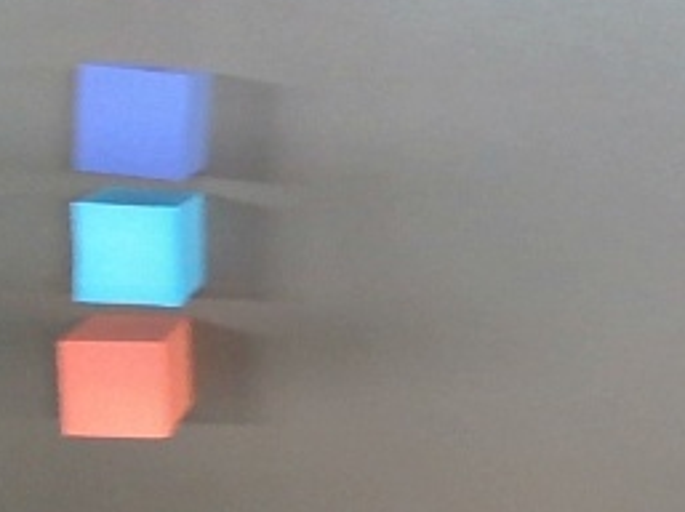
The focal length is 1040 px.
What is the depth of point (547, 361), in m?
0.67
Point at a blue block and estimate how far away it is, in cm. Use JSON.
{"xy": [137, 233], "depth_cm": 58.1}
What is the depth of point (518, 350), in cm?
67.0
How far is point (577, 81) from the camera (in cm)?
63.2
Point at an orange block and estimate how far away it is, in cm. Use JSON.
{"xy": [123, 364], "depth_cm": 60.5}
